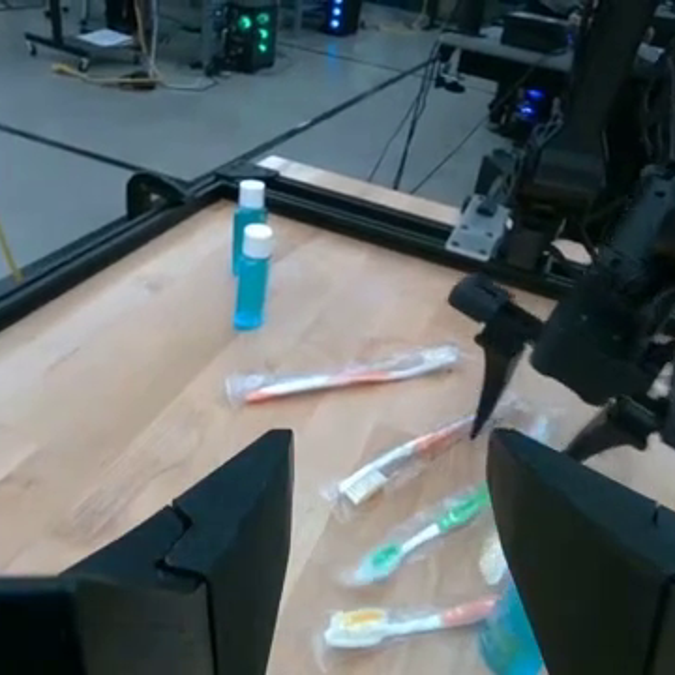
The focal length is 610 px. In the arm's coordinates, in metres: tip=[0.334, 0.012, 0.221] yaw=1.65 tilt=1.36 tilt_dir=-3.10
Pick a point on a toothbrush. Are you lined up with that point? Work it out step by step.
Toothbrush: pixel (362, 629)
Going straight down, the gripper lands: below the image
Error right in the image ≈ 0.043 m
Error up in the image ≈ 0.109 m
Image right, in the arm's axes = (cos(yaw), sin(yaw)) = (cos(1.65), sin(1.65)) = (-0.079, 0.997)
Image up, in the arm's axes = (-sin(yaw), cos(yaw)) = (-0.997, -0.079)
Move = error right · image right + error up · image up = 0.043 · (-0.079, 0.997) + 0.109 · (-0.997, -0.079) = (-0.112, 0.034) m
Target = tip + move = (0.334, 0.012) + (-0.112, 0.034) = (0.222, 0.046) m
Length of the move = √((-0.112)² + 0.034²) = 0.117 m
Lined up (within 0.02 m)? 0.117 ≥ 0.02, so no
